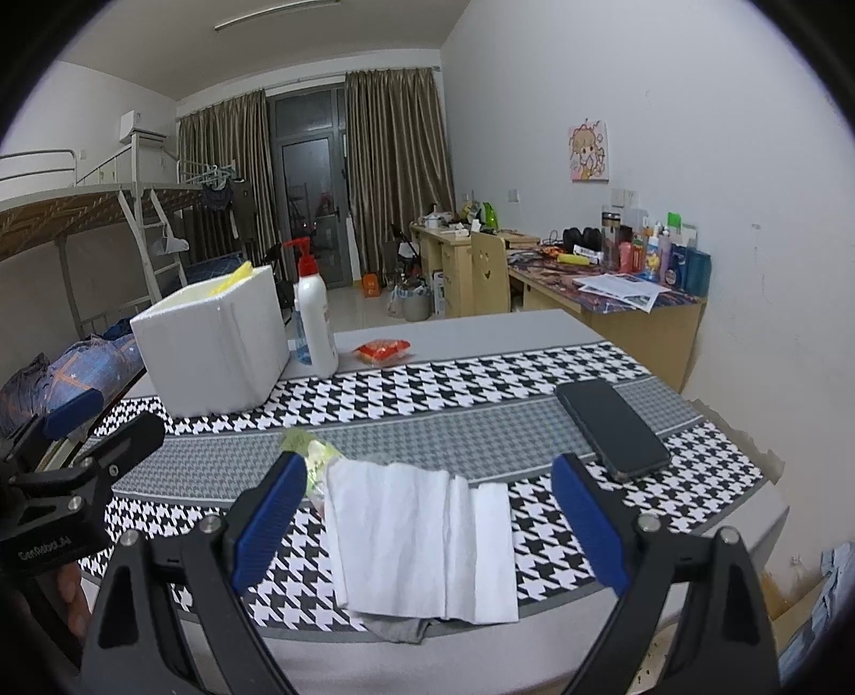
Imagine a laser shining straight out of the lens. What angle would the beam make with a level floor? 25 degrees.
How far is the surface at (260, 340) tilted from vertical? 0 degrees.
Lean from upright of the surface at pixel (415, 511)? 67 degrees.
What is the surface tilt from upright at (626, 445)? 90 degrees.
